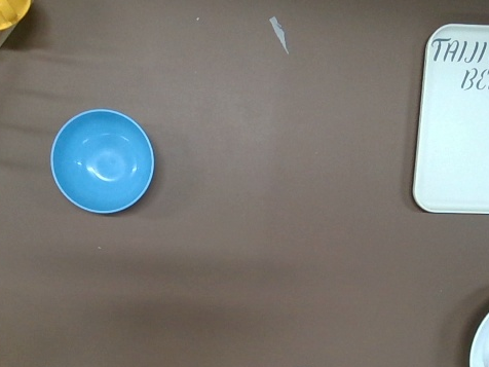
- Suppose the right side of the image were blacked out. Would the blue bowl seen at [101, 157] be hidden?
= no
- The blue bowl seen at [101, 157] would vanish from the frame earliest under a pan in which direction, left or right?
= right
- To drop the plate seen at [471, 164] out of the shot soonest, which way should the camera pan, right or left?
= left
